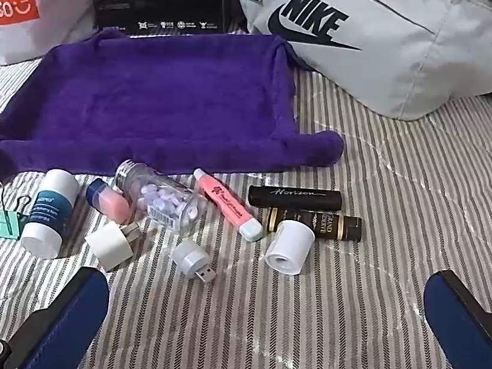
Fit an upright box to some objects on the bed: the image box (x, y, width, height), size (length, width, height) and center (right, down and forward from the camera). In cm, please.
white tape roll: [263, 220, 52, 56], [3.1, 2.8, 2.7], [3.3, 5.0, 27.7] cm
clear plastic bottle: [114, 160, 91, 76], [8.0, 3.4, 3.5], [-7.8, 1.2, 30.8] cm

